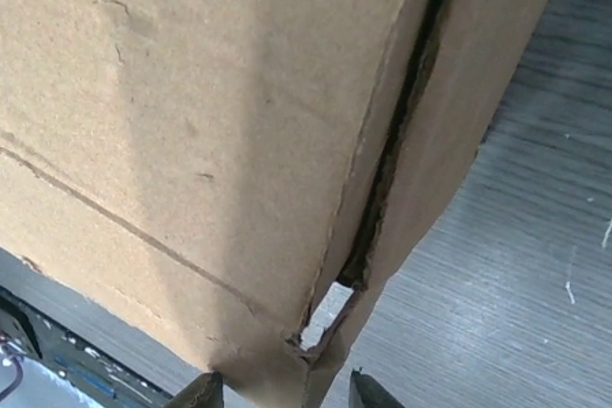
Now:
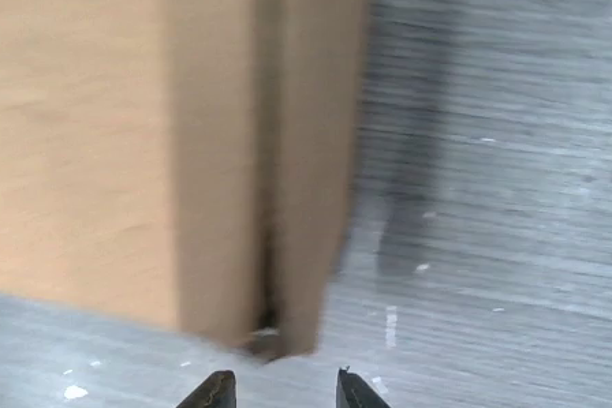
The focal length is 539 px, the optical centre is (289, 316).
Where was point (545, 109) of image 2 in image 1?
out of view
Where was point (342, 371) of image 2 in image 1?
on the gripper
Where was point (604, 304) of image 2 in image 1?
out of view
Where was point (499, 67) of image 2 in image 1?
out of view
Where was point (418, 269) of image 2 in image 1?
out of view
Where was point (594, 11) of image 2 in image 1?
out of view
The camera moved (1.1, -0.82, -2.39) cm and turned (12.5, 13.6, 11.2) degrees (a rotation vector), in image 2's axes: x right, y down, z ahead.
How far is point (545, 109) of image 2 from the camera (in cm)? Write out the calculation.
In image 1: out of view, so can't triangulate
Depth by eye ~ 12.9 cm
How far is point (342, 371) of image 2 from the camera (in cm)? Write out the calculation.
In image 1: it moves with the camera, so can't triangulate
Depth by eye ~ 14.1 cm
